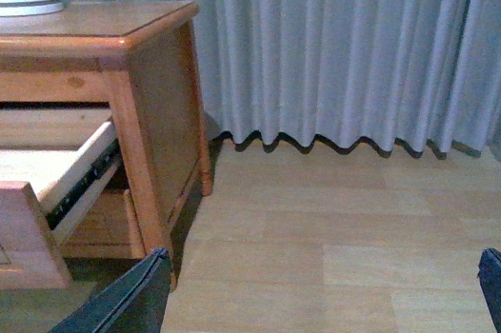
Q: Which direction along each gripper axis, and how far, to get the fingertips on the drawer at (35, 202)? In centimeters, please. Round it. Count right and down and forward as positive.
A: -27, 14, 24
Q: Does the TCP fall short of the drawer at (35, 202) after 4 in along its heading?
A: Yes
